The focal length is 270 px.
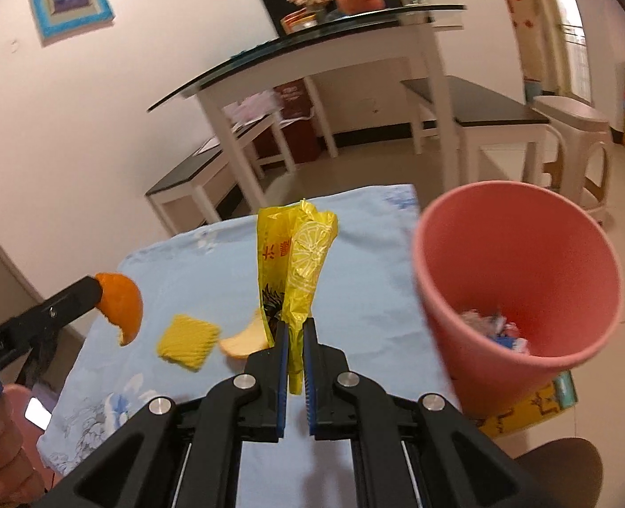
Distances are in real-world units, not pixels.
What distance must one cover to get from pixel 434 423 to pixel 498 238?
30.4 centimetres

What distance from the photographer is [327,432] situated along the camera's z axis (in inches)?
2.56

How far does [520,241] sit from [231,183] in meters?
1.650

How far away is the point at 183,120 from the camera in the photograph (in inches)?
49.36

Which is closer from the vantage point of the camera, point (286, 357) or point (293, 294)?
point (286, 357)

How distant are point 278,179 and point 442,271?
1615mm

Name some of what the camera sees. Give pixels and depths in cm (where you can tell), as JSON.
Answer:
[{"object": "bin", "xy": [516, 269], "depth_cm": 28.7}, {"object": "blue cloth", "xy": [365, 278], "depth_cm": 26.8}, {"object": "glass-top table", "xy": [321, 34]}, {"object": "yellow foam net", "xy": [187, 340]}, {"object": "yellow wrapper", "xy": [294, 265], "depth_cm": 12.4}, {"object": "pale peel slice", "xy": [245, 340], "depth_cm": 24.1}]

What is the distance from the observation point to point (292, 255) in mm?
127

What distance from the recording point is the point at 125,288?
0.153 metres

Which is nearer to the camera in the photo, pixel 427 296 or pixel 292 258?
pixel 292 258

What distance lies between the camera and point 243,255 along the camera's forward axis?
0.367 metres

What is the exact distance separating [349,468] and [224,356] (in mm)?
163

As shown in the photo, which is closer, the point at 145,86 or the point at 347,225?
the point at 347,225

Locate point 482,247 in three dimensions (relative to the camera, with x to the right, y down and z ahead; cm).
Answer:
(20.9, -0.9, 29.0)

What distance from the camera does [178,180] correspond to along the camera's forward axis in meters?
0.970

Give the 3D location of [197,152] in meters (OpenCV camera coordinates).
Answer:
(-0.592, -0.532, 1.264)

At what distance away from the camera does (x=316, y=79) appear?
155.1cm

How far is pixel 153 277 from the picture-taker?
15.84 inches
